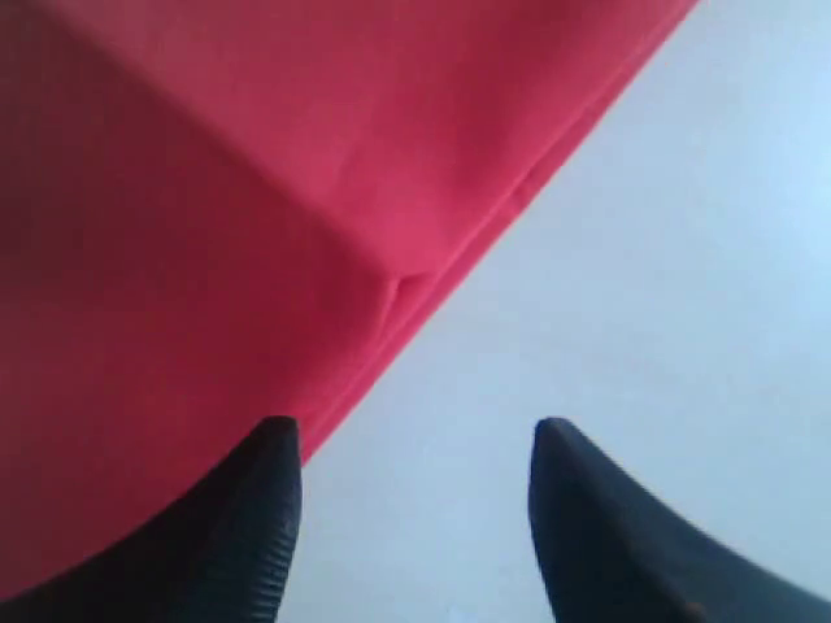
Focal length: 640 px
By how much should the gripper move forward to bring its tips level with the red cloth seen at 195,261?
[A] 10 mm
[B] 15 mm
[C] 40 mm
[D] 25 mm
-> [C]
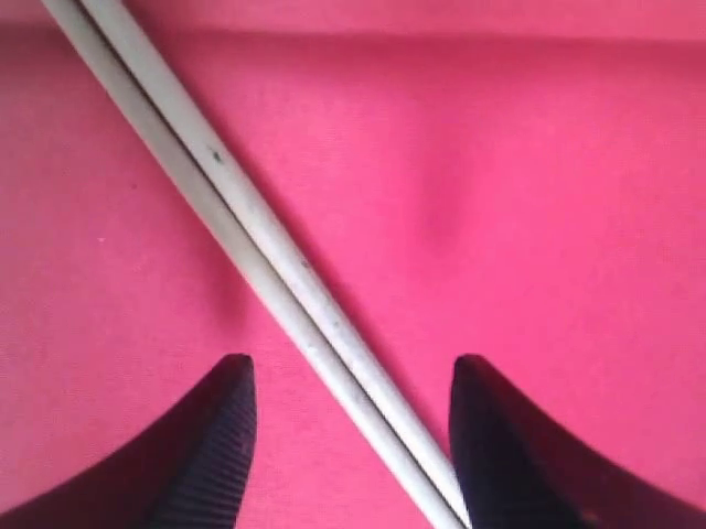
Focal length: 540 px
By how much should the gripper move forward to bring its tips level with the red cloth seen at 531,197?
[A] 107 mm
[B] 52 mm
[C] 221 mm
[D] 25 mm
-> [D]
